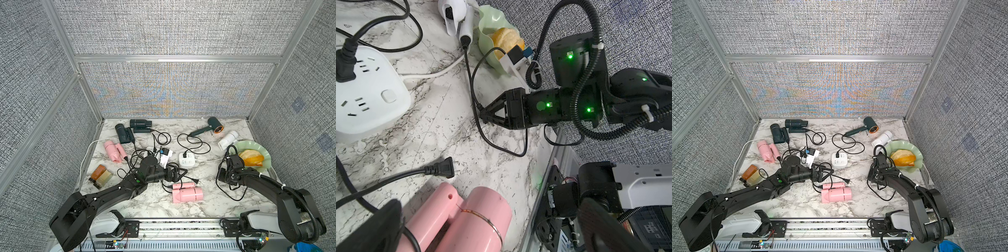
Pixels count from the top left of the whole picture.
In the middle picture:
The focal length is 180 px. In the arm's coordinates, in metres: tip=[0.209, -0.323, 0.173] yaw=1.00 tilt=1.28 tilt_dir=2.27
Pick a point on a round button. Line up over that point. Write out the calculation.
Round button: pixel (388, 96)
Where the gripper would land: (375, 235)
Gap right in the image: about -0.044 m (as if seen from straight overhead; perspective puts the point's pixel right of the landing spot)
Gap up in the image: about 0.128 m
Image right, in the arm's axes = (cos(yaw), sin(yaw)) = (cos(1.00), sin(1.00)) = (0.540, 0.841)
Image up, in the arm's axes = (-sin(yaw), cos(yaw)) = (-0.841, 0.540)
Move = gap right * image right + gap up * image up = -0.044 * (0.540, 0.841) + 0.128 * (-0.841, 0.540) = (-0.131, 0.032) m
New position = tip + move = (0.209, -0.323) + (-0.131, 0.032) = (0.078, -0.291) m
Length of the move = sqrt((-0.131)^2 + 0.032^2) = 0.135 m
Already lined up (within 0.02 m)? 0.135 >= 0.02, so no
